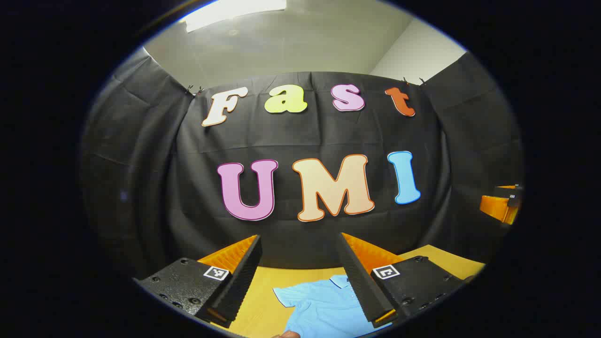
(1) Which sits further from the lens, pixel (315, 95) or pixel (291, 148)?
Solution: Pixel (315, 95)
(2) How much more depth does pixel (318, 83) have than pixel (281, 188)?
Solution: 20.1 centimeters
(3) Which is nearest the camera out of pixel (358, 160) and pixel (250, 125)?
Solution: Pixel (358, 160)
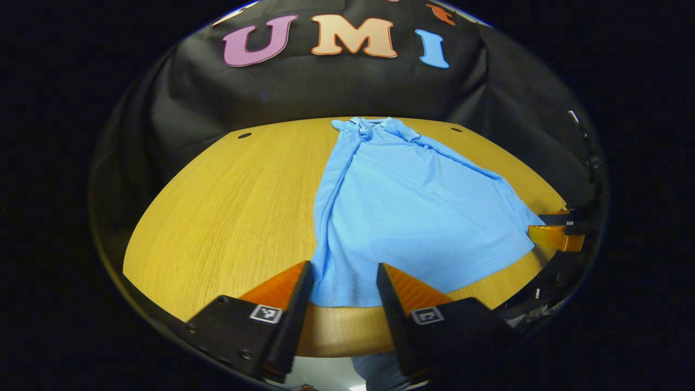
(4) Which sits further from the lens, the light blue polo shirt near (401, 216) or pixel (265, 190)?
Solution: Pixel (265, 190)
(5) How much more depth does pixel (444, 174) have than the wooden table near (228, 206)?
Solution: 6.0 centimeters
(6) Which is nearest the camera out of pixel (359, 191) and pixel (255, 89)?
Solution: Pixel (359, 191)
